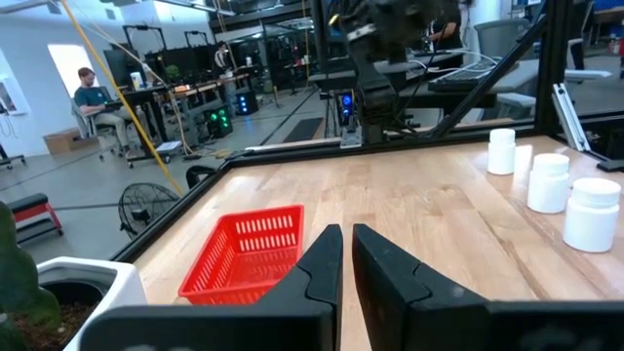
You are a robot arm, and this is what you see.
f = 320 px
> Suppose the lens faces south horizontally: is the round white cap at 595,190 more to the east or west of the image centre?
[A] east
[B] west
[B]
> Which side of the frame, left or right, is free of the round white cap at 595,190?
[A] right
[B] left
[B]
